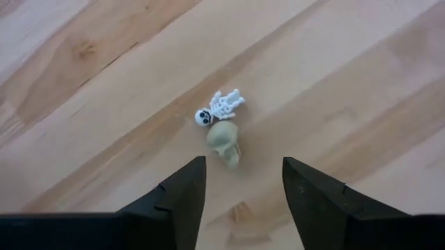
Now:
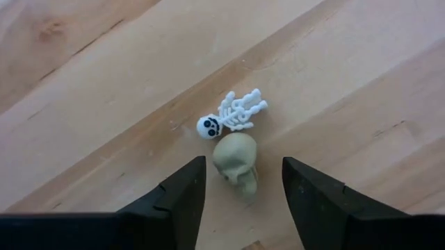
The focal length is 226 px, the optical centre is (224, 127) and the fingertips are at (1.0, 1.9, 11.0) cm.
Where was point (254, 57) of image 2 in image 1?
[235, 65]
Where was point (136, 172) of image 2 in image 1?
[152, 153]
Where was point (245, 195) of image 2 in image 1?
[230, 164]
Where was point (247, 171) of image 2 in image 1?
[231, 147]
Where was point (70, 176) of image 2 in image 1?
[101, 158]
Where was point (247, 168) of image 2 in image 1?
[231, 145]
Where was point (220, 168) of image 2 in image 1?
[212, 146]
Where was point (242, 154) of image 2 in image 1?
[227, 135]
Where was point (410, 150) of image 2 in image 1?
[352, 129]
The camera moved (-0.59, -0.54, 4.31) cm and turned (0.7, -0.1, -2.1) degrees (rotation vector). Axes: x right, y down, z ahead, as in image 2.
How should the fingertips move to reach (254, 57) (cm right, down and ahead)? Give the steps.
Same point in image 1: (235, 65)
Lens distortion: small
Corrected for the turn = (235, 65) rotated by (-0.7, 0.1, 2.1) degrees = (238, 68)
Shift in x = 238 - 254 = -16 px
Pixels from centre = 238 - 224 = 14 px
Depth = (focal length * move right - pixels from centre * move ahead) / shift = (226 * (-0.59) - 14 * 4.31) / (-16) = (-133.34 - 60.34) / (-16) = -193.68 / (-16) = 12.1 cm
Right of the camera = (x - centre x) * depth / focal length = (254 - 224) * 12.1 / 226 = 1.6 cm
Down from the camera = (y - centre y) * depth / focal length = (57 - 127) * 12.1 / 226 = -3.7 cm
From the fingertips = (right, down, depth) - fingertips = (1.6, -3.7, 12.1) - (1.0, 1.9, 11.0) = (0.6, -5.6, 1.1) cm
Would the fingertips close on that exact spot? no
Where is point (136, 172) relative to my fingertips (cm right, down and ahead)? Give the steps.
Same point in image 1: (152, 153)
Lens distortion: small
Corrected for the turn = (152, 153) rotated by (-0.7, 0.1, 2.1) degrees = (151, 153)
Shift in y = 153 - 172 = -19 px
Pixels from centre = 153 - 127 = 26 px
Depth = (focal length * move down - pixels from centre * move ahead) / shift = (226 * (-0.54) - 26 * 4.31) / (-19) = (-122.04 - 112.06) / (-19) = -234.1 / (-19) = 12.3 cm
Right of the camera = (x - centre x) * depth / focal length = (136 - 224) * 12.3 / 226 = -4.8 cm
Down from the camera = (y - centre y) * depth / focal length = (172 - 127) * 12.3 / 226 = 2.4 cm
From the fingertips = (right, down, depth) - fingertips = (-4.8, 2.4, 12.3) - (1.0, 1.9, 11.0) = (-5.8, 0.5, 1.3) cm
Would the fingertips close on that exact spot? no
